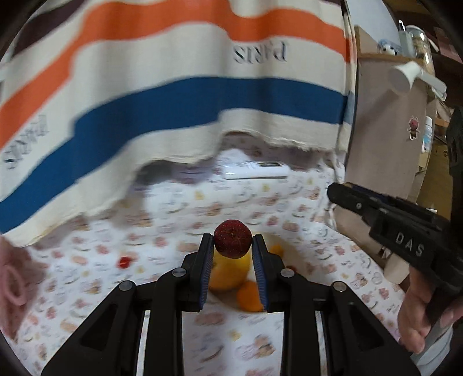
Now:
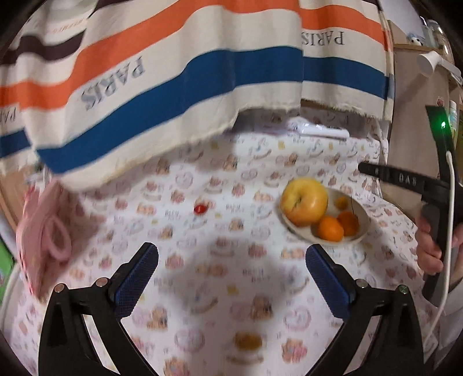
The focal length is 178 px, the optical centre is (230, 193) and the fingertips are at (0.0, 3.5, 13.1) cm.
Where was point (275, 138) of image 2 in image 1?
[192, 188]
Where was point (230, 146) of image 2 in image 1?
[141, 202]
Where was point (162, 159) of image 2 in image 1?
[79, 218]
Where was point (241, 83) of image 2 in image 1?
[138, 133]
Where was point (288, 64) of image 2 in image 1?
[196, 102]
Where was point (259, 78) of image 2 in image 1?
[161, 123]
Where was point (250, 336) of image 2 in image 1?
out of view
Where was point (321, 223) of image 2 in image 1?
[240, 289]
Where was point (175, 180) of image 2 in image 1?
[96, 235]
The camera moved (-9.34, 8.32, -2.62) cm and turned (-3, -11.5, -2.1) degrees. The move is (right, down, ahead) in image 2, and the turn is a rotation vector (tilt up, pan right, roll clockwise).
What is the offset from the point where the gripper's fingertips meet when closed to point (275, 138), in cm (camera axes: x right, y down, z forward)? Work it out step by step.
In image 1: (192, 188)
Lens distortion: too large to triangulate
Depth by eye ≈ 33.6 cm
Right of the camera ≈ 9.1 cm
Down from the camera ≈ -10.9 cm
Offset = (right, down, depth) - fingertips = (9.1, -10.9, 33.6) - (0.0, 3.5, 13.1) = (9.1, -14.4, 20.5) cm
Between the fingers? no
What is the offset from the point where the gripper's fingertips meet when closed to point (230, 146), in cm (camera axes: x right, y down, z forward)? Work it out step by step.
In image 1: (141, 202)
Lens distortion: too large to triangulate
Depth by eye ≈ 32.5 cm
Right of the camera = (x - centre x) * depth / focal length = (230 - 230) * 32.5 / 178 = 0.0 cm
Down from the camera = (y - centre y) * depth / focal length = (146 - 193) * 32.5 / 178 = -8.6 cm
Offset = (right, down, depth) - fingertips = (0.0, -8.6, 32.5) - (0.0, 3.5, 13.1) = (0.0, -12.1, 19.4) cm
Between the fingers? no
